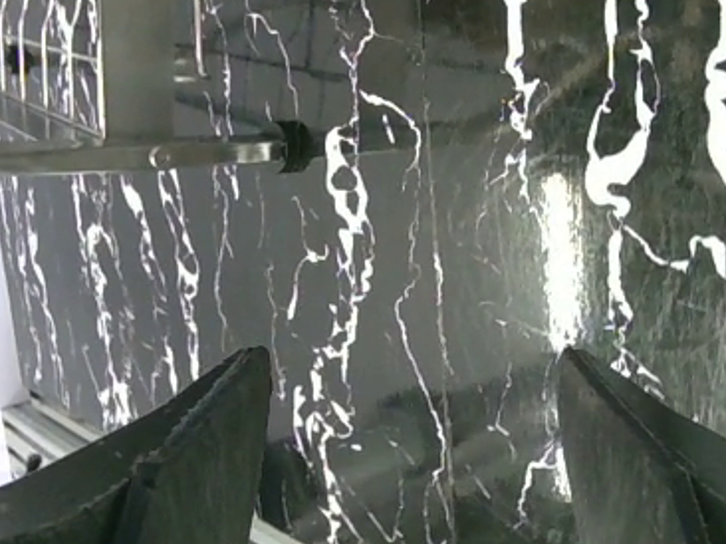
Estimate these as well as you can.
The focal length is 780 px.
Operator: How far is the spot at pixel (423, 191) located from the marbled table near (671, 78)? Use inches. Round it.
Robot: 4
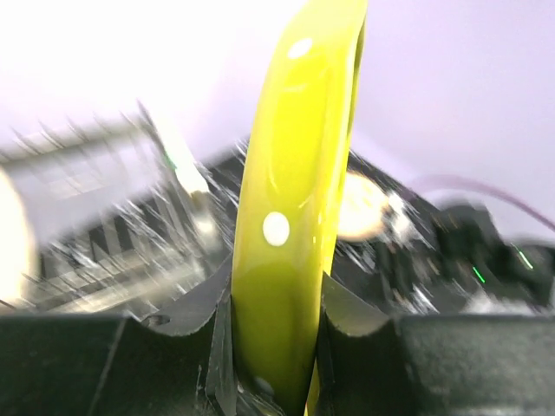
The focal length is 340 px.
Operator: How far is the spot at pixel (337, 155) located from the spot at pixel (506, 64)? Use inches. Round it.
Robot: 28
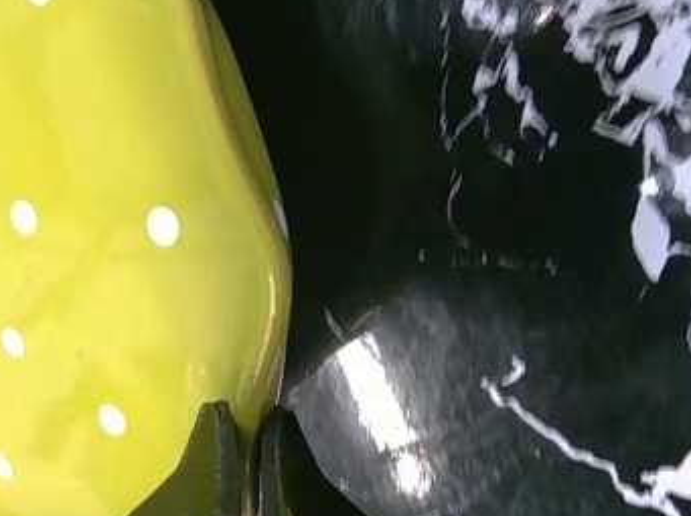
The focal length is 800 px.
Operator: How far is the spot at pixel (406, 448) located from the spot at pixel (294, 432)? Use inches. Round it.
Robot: 3
